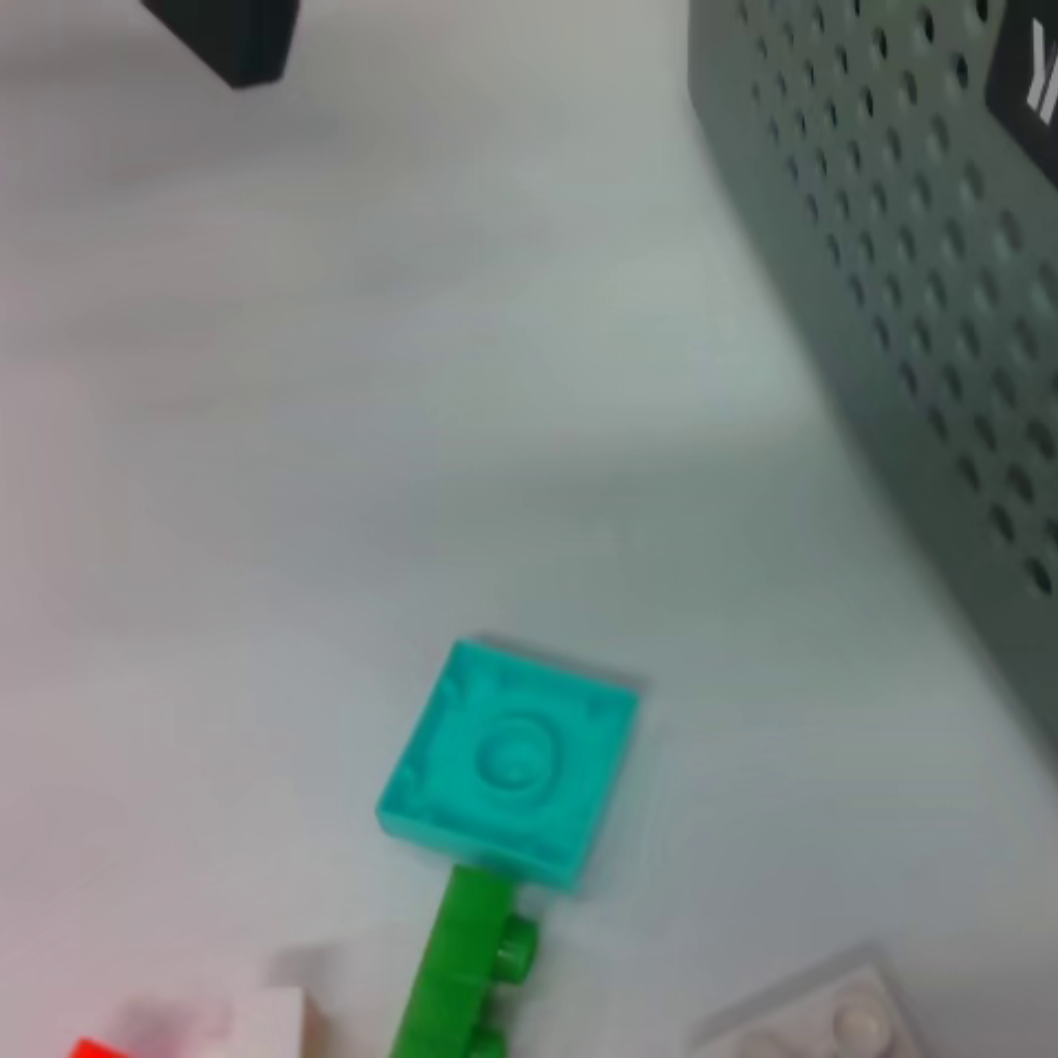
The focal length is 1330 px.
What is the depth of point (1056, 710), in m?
0.21
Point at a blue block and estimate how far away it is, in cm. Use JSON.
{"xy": [508, 765], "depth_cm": 20.7}
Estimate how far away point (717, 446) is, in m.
0.26
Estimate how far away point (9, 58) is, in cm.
30.6
